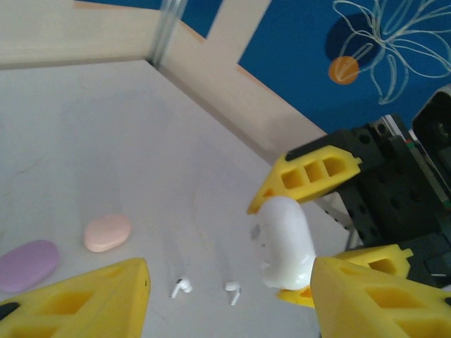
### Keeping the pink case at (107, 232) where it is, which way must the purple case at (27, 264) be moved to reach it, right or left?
right

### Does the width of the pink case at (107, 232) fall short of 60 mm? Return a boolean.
true

